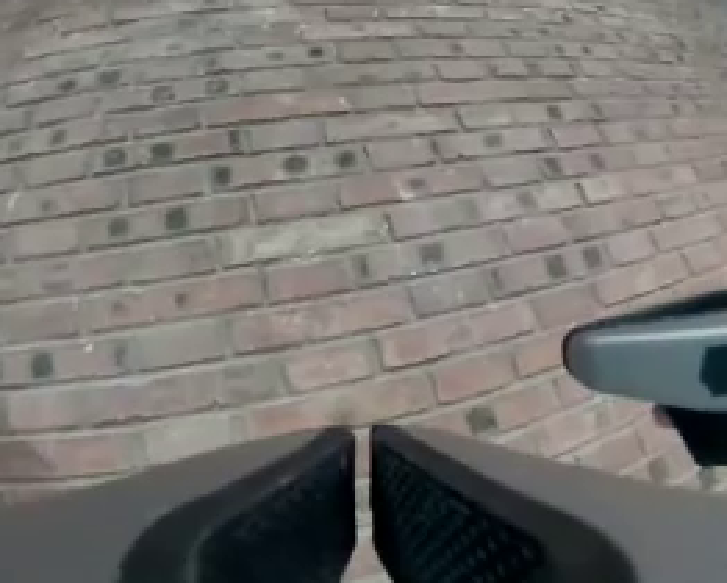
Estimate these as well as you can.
Q1. What is the Euclidean distance between pixel (x=192, y=70) and pixel (x=48, y=448) (m)? Round it.
A1. Approximately 0.62 m.

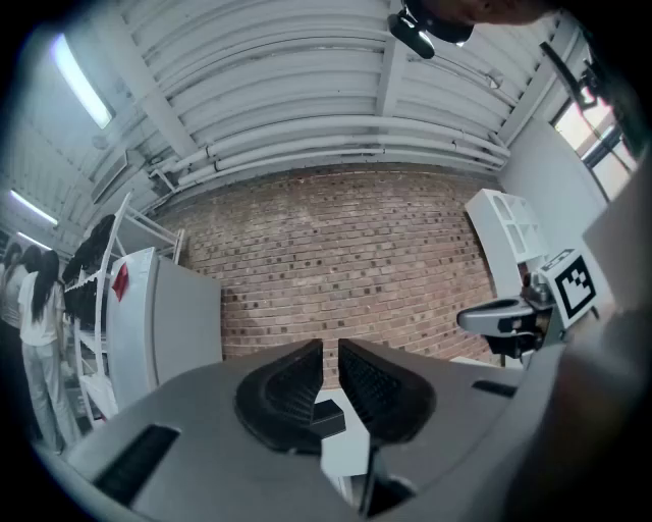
Q2. What is the Euclidean distance between pixel (x=448, y=219) and pixel (x=253, y=310) (m)? Round it.
A2. Approximately 1.75 m.

